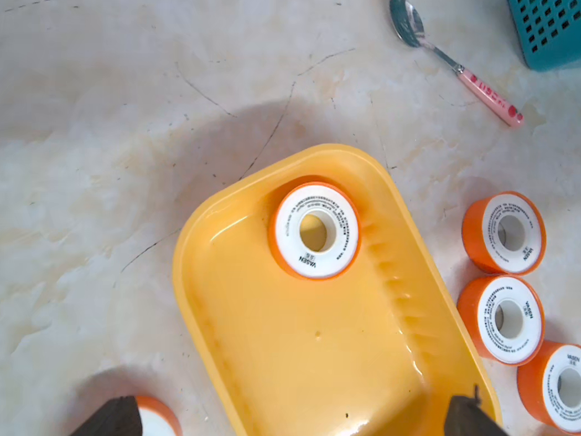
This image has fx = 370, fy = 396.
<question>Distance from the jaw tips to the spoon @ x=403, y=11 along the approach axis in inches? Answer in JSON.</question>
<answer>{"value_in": 12.7}</answer>
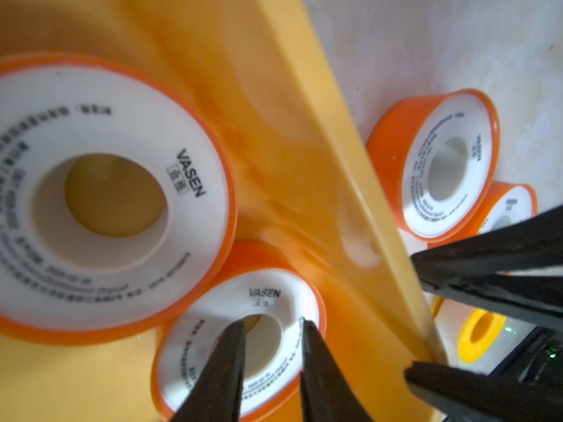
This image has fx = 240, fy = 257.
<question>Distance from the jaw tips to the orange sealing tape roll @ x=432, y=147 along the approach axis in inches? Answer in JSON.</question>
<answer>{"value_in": 1.7}</answer>
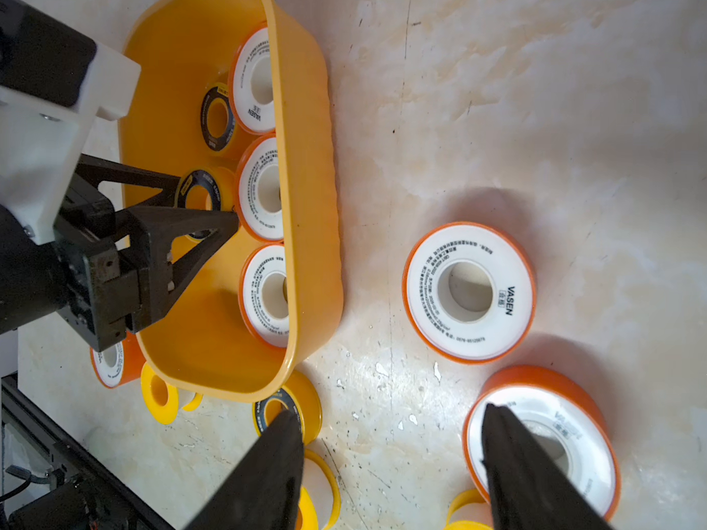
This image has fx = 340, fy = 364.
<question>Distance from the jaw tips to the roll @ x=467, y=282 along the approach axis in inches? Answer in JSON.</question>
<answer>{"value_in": 4.4}</answer>
